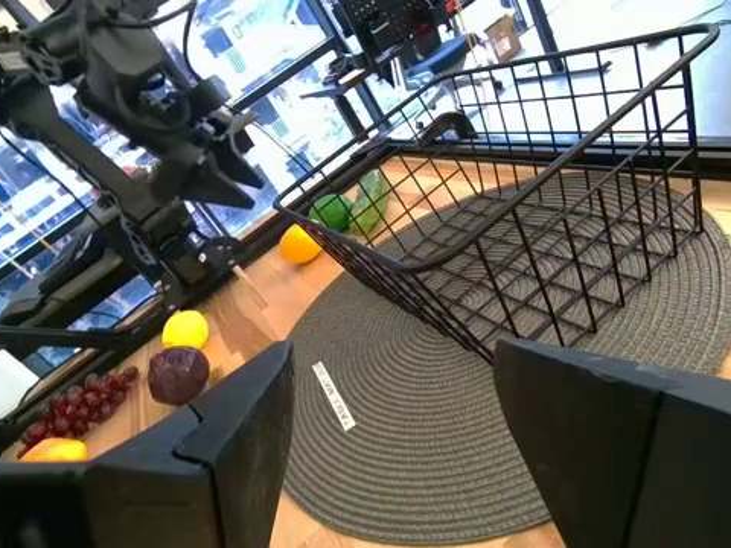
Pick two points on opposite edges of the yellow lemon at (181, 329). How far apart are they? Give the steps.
True span ≈ 5.2 cm
Edges: (163, 329), (207, 329)
Span in pixels = 207 - 163 = 44 px
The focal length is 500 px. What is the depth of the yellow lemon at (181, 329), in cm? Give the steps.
Depth = focal length * true span / span in pixels = 500 * 5.2 / 44 = 59.1 cm
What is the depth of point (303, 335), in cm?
50.2
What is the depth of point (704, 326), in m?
0.272
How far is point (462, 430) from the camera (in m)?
0.302
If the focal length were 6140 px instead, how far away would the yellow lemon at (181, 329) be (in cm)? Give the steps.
Depth = focal length * true span / span in pixels = 6140 * 5.2 / 44 = 725.6 cm
